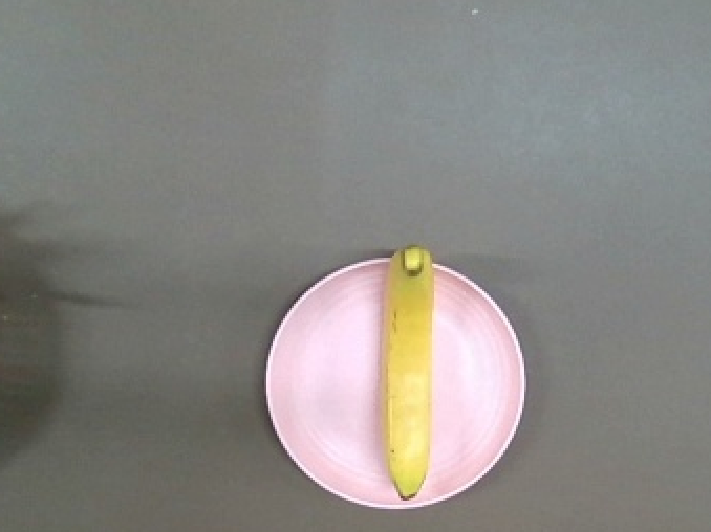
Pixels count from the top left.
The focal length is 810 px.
camera range to the spot at pixel (300, 348): 62.5 centimeters.
the spot at pixel (296, 390) camera distance: 62.8 centimeters.
depth to the spot at pixel (219, 352): 64.4 centimeters.
the spot at pixel (630, 426) depth from viewpoint: 62.4 centimeters.
range the spot at pixel (82, 329) to the spot at pixel (300, 348): 17.0 centimeters.
the spot at pixel (63, 298) camera depth: 64.7 centimeters.
